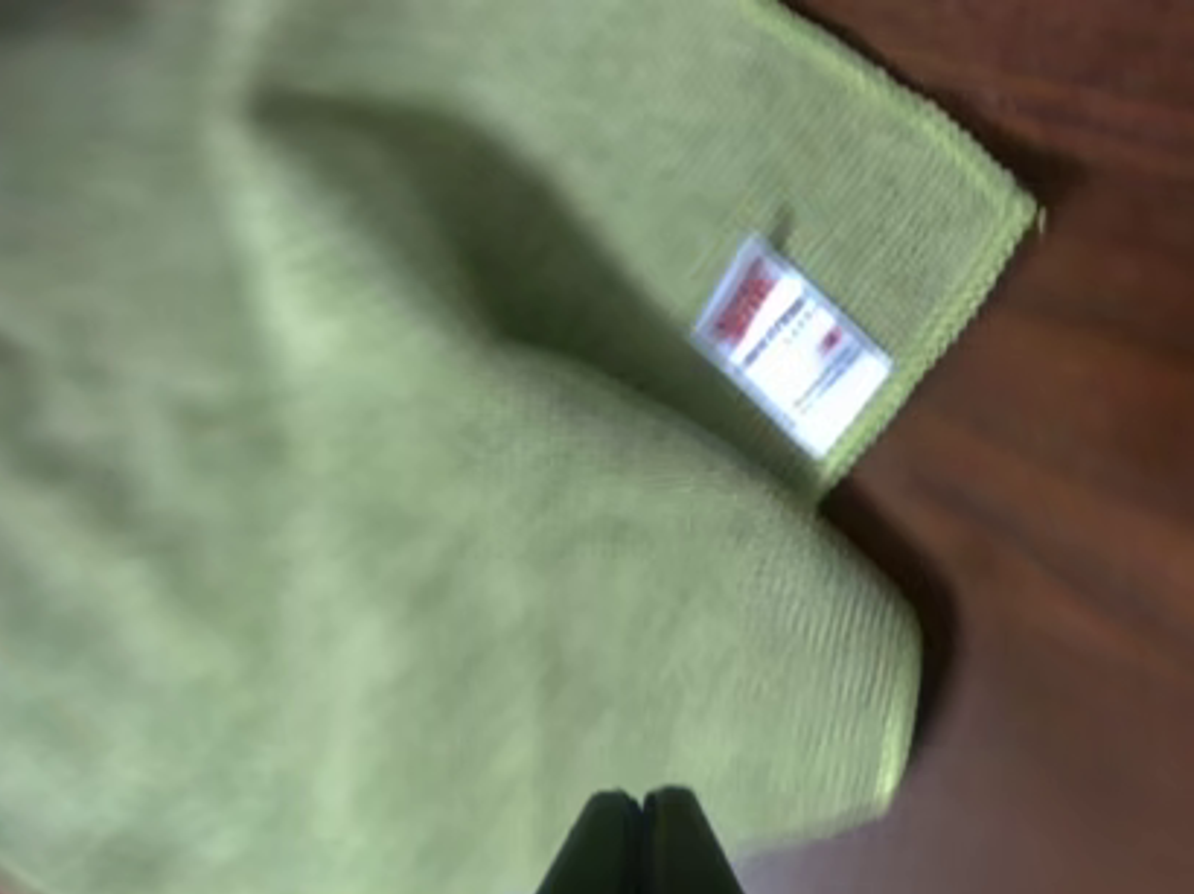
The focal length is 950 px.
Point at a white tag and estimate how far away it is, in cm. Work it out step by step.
Pixel: (781, 339)
Opposite edges: (720, 282), (857, 413)
Span in the image = √((857 − 720)² + (413 − 282)²) = 190 px
Actual span ≈ 3.6 cm
Distance = focal length × actual span / span in the image = 950 × 3.6 / 190 = 18.0 cm
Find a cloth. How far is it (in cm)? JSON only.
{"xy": [348, 566], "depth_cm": 22.0}
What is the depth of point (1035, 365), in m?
0.169
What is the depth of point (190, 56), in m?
0.218
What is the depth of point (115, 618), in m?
0.250
